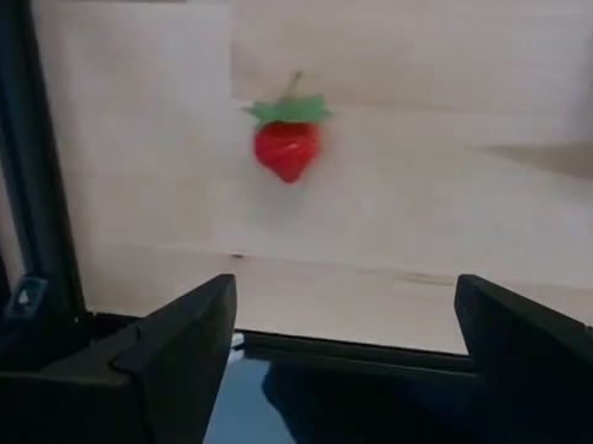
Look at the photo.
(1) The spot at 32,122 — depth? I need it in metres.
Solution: About 0.219 m
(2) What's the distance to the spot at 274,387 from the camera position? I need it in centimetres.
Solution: About 25.9 cm
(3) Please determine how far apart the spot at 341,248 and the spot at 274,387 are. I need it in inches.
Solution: About 4.2 in
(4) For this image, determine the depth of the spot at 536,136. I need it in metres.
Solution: About 0.183 m
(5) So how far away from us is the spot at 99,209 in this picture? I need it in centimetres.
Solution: About 24.3 cm
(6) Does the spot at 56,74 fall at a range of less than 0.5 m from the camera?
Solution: Yep
